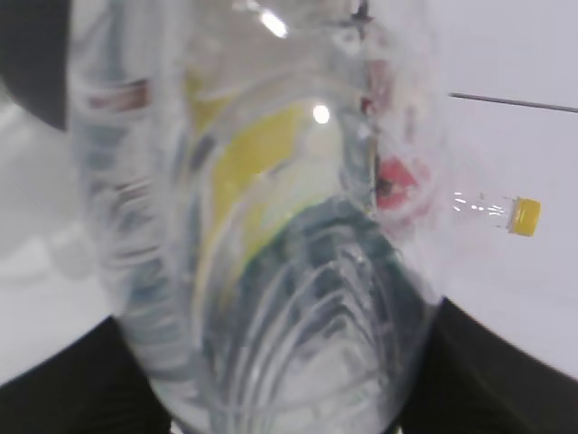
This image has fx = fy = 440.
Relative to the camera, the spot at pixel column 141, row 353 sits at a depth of 7.7 centimetres.
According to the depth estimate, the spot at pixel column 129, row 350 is 7.7 centimetres from the camera.
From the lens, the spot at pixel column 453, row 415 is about 6.5 centimetres away.
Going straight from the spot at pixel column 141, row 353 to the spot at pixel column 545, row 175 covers 49.6 centimetres.
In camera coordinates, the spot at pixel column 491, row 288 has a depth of 48.7 centimetres.
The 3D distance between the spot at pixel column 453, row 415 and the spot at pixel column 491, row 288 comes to 47.0 centimetres.
